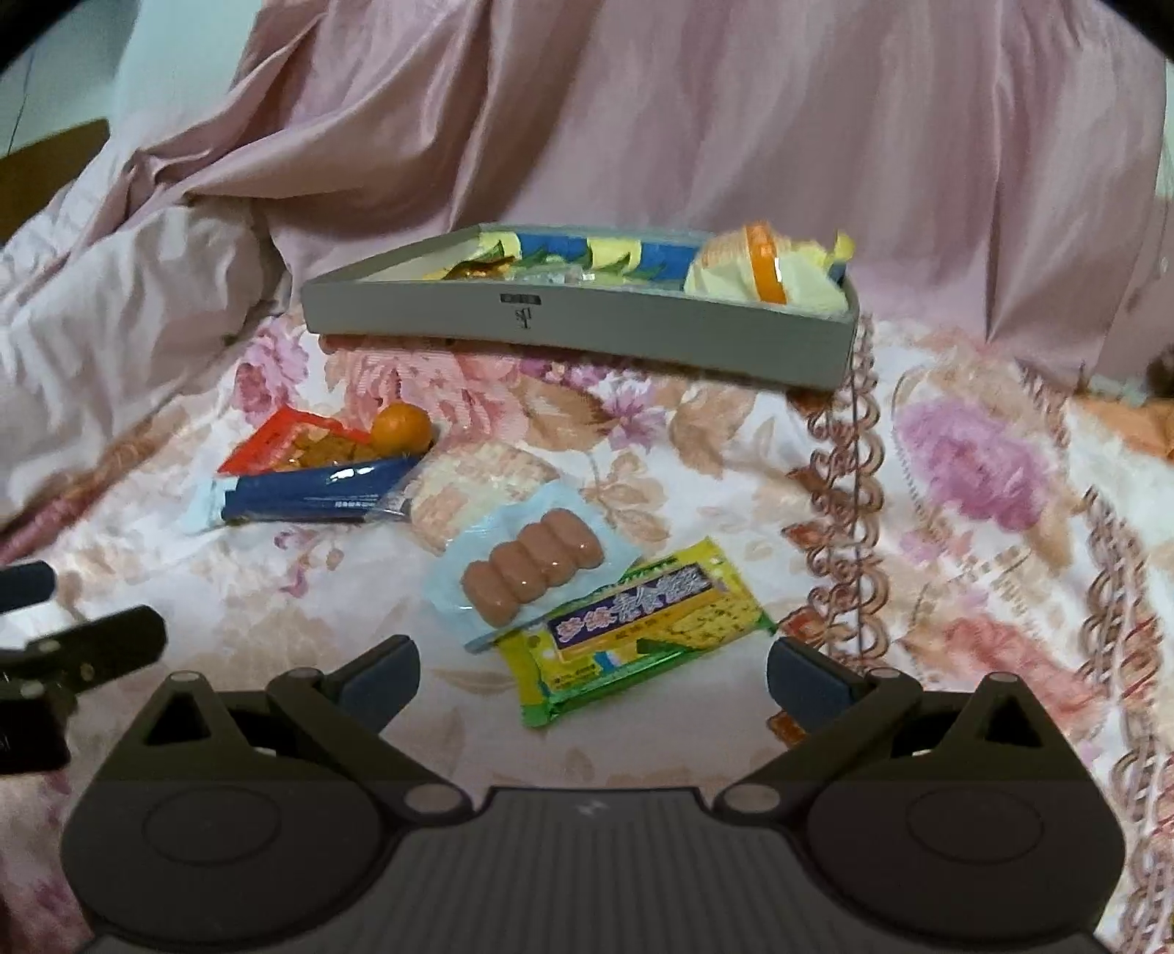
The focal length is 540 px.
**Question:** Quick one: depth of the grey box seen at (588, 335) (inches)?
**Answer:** Roughly 11 in

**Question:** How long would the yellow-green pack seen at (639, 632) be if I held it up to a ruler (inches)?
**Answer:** Roughly 4 in

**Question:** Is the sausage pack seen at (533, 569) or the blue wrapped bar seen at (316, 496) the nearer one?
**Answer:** The sausage pack

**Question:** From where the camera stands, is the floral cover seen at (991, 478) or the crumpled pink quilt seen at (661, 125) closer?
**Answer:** The floral cover

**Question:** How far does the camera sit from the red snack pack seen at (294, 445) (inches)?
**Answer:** Roughly 13 in

